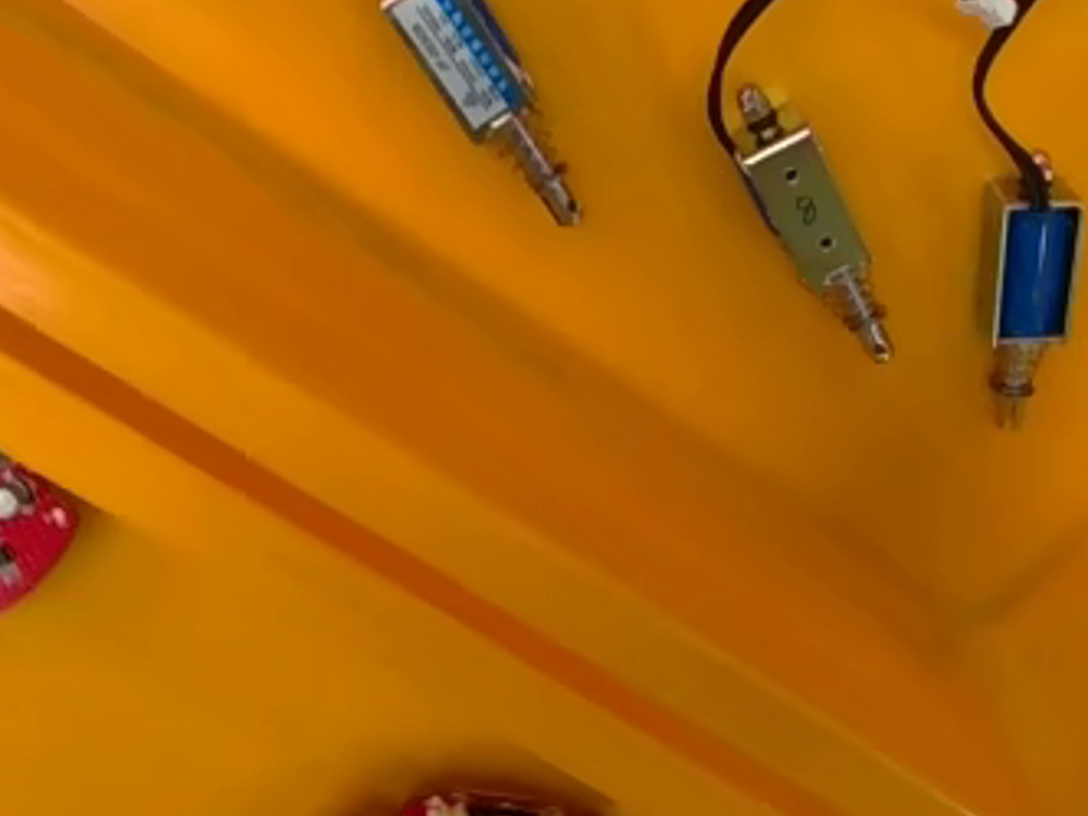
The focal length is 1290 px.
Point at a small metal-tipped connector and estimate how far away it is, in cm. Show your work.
Location: (784, 168)
Edge pixels: (782, 240), (846, 208)
Size in pixels = sqrt((846 - 782)^2 + (240 - 208)^2) = 72 px
True size ≈ 1.3 cm
Depth = focal length * true size / size in pixels = 1290 * 1.3 / 72 = 23.3 cm
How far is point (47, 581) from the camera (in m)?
0.281
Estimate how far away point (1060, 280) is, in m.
0.243
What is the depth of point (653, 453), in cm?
25.5
